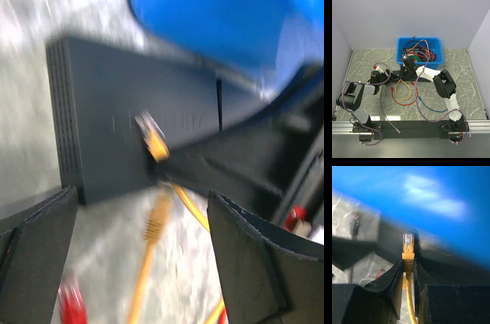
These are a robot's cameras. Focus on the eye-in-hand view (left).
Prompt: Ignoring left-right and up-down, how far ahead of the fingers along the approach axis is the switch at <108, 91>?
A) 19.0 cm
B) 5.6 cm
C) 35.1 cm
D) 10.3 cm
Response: B

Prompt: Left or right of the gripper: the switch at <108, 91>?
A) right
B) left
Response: B

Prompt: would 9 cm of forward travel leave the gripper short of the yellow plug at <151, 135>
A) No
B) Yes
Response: A

